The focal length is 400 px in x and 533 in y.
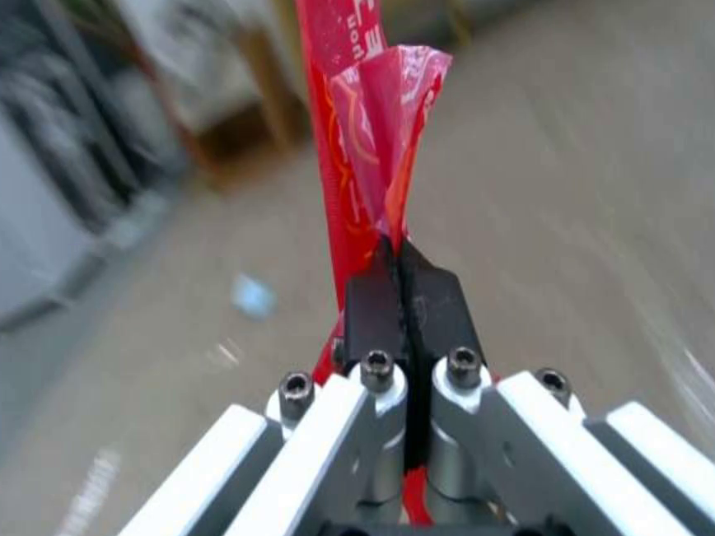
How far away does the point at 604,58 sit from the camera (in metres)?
1.174

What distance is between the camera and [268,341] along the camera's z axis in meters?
1.023

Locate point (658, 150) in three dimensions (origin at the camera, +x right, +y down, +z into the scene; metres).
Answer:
(0.633, -0.186, 0.835)

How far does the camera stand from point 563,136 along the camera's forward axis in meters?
1.021

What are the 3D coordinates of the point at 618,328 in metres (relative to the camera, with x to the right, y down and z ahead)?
(0.409, 0.072, 0.625)

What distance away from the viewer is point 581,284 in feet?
2.330

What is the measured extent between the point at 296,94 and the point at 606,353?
1.612m

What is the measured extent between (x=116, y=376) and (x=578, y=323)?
1292mm

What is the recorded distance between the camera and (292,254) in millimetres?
1262

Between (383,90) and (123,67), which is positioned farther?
(123,67)

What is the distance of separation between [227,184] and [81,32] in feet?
4.876

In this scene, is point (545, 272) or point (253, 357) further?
point (253, 357)

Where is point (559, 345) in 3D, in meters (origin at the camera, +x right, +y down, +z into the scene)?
(0.331, 0.095, 0.654)

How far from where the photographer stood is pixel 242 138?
1.926m

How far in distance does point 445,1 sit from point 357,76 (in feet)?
6.161

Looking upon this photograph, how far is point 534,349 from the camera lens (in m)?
0.668

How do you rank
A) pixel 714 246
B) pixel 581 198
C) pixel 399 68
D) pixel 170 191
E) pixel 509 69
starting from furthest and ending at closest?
pixel 170 191 → pixel 509 69 → pixel 581 198 → pixel 714 246 → pixel 399 68

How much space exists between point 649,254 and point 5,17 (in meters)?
3.383

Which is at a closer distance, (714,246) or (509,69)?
(714,246)

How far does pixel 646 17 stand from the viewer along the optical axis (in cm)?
120.9

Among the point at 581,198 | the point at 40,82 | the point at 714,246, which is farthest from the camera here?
the point at 40,82

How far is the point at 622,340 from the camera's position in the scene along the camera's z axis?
610 millimetres

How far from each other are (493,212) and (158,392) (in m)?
0.949
